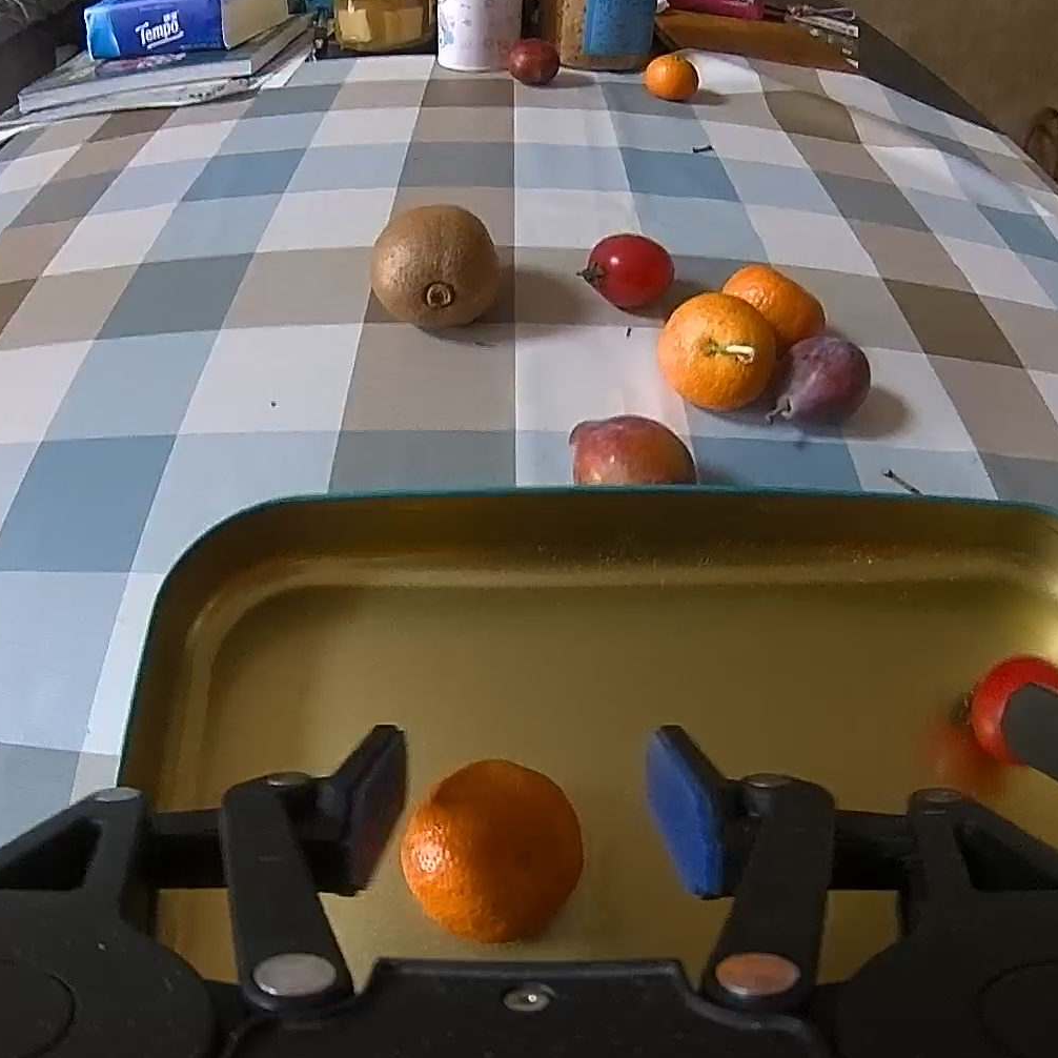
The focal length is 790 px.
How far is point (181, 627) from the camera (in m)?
0.201
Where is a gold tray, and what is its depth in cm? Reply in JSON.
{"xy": [813, 636], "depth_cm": 22.9}
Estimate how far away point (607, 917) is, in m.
0.180
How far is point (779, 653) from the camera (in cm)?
22.5
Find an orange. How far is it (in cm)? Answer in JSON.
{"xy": [491, 850], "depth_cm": 15.6}
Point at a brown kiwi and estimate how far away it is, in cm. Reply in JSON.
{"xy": [432, 257], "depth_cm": 27.5}
